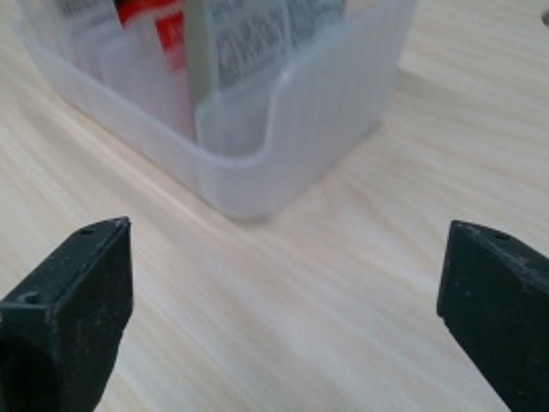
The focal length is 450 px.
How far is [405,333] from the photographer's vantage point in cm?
19.2

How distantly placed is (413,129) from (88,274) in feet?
0.812

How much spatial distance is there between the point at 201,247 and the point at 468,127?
18.1cm

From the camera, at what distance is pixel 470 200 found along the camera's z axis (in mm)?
242

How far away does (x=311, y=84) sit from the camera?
184 millimetres

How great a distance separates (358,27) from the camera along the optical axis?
0.621 feet

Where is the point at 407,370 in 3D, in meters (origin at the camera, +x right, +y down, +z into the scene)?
(0.053, 0.066, 0.182)

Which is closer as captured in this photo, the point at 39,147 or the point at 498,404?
the point at 498,404

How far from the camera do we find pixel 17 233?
0.755 ft

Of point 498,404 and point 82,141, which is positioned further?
point 82,141

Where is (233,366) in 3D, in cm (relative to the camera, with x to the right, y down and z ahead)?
(-1.7, 6.6, 18.2)

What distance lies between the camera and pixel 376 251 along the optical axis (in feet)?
0.724

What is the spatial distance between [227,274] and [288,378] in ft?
0.187

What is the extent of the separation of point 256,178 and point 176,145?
0.042 m

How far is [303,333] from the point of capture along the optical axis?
0.192m

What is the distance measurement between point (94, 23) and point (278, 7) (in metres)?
0.128

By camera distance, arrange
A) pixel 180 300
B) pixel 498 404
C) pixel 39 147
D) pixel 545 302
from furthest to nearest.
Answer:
pixel 39 147 → pixel 180 300 → pixel 498 404 → pixel 545 302

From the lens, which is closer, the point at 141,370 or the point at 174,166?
the point at 141,370

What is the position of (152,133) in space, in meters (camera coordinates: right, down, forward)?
(-0.063, -0.037, 0.224)

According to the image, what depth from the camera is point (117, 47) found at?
0.854ft

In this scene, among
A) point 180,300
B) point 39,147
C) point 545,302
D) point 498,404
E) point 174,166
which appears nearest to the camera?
point 545,302

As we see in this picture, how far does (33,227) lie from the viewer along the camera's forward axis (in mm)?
233

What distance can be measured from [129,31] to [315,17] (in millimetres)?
95
